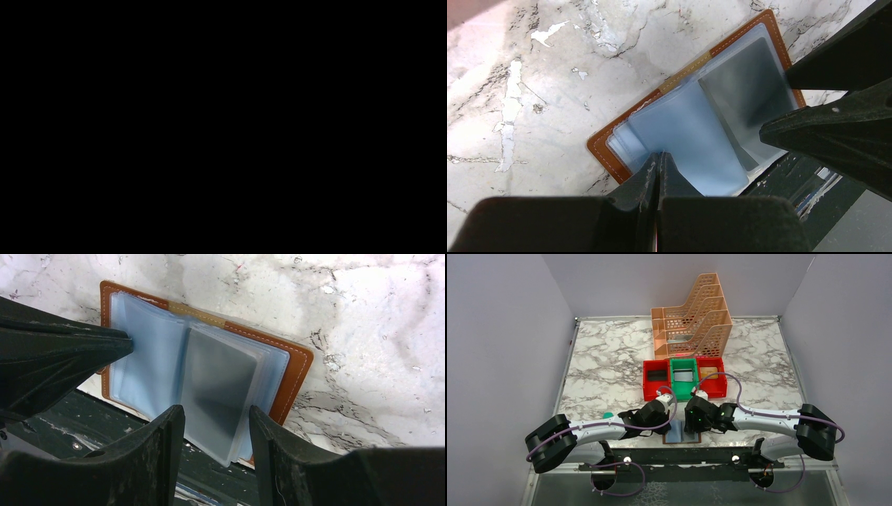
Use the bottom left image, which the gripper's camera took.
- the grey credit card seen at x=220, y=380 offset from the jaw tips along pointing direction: 19 mm.
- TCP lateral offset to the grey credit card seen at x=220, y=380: 3 mm to the right.
